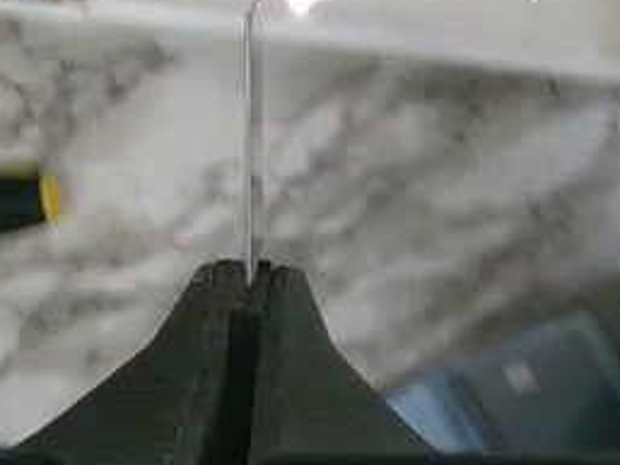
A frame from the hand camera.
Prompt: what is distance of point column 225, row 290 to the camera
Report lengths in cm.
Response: 12.9cm

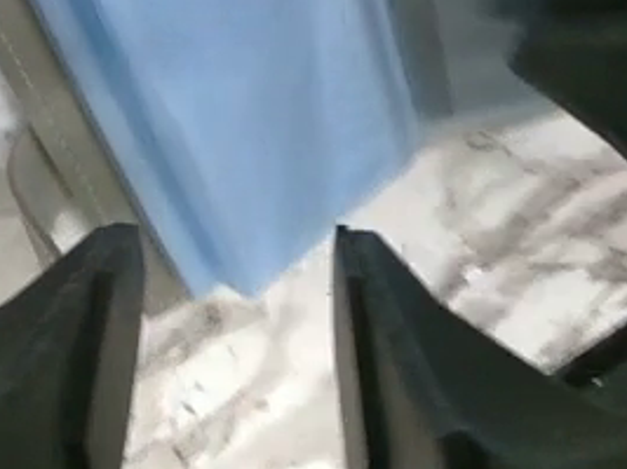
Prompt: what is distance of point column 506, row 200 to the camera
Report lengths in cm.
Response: 27.9cm

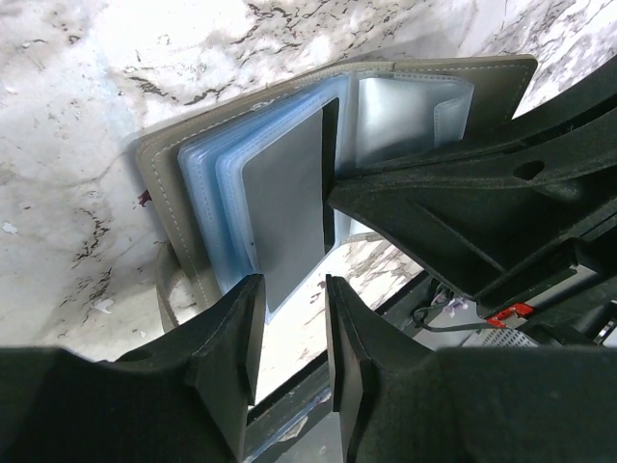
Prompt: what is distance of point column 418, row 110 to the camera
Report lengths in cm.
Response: 14.8cm

